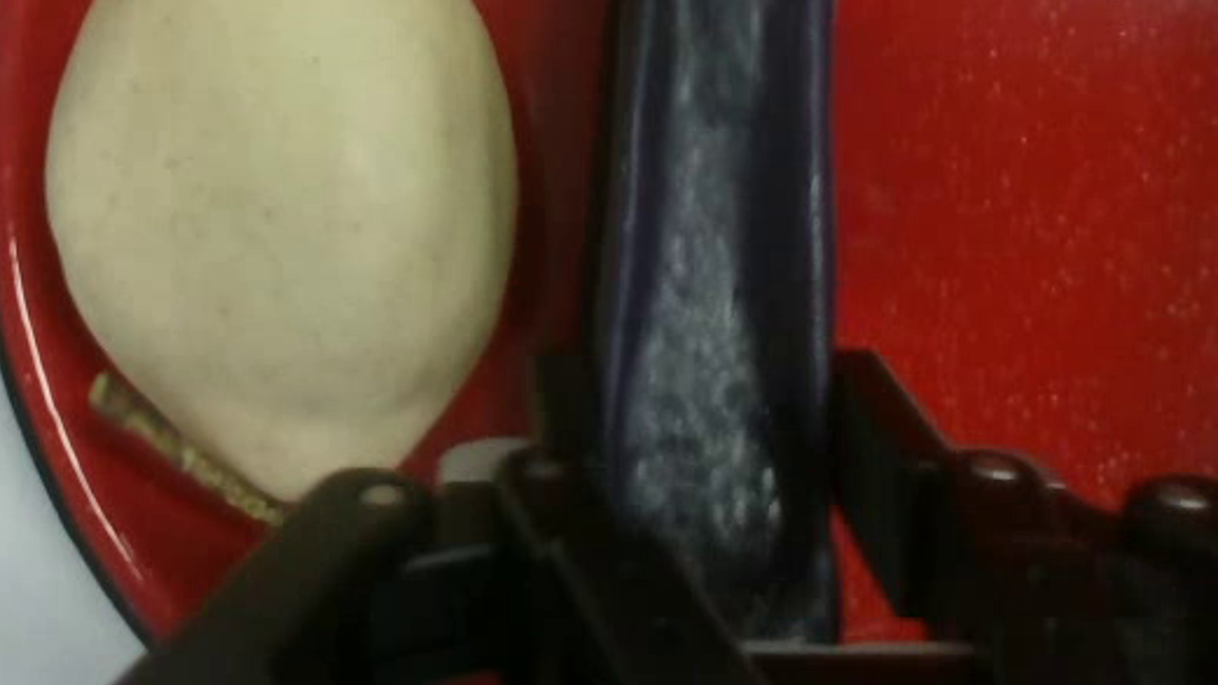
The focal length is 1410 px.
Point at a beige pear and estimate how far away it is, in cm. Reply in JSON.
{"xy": [286, 265], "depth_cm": 19.4}
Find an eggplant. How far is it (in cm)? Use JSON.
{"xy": [728, 125], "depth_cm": 17.9}
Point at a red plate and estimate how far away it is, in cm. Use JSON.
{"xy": [1032, 195], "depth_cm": 23.5}
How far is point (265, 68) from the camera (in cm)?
19.4
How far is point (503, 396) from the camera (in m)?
0.245
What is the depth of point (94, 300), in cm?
20.2
